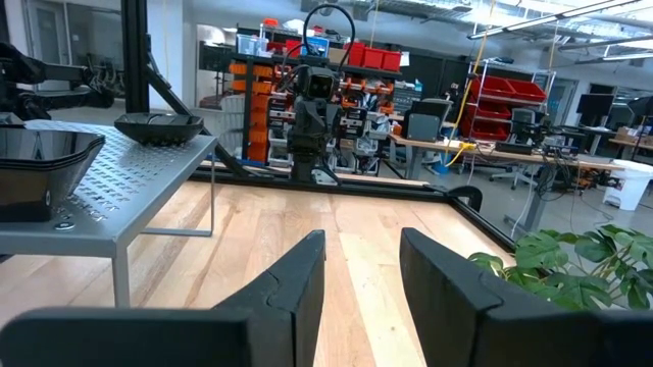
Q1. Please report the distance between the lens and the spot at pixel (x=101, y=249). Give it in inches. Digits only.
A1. 7

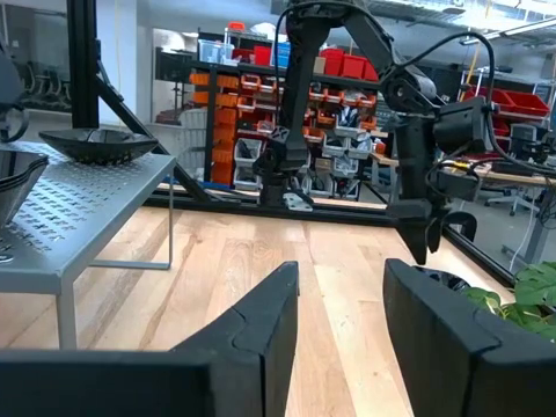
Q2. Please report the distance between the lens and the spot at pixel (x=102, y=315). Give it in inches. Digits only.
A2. 16

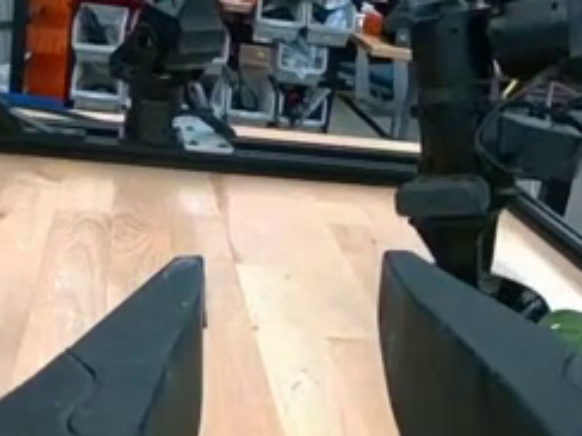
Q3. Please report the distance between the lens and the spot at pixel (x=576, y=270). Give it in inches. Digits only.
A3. 26

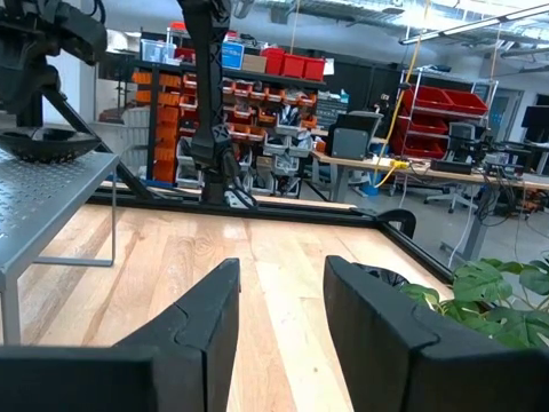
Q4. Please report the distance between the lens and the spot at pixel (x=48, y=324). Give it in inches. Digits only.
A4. 14

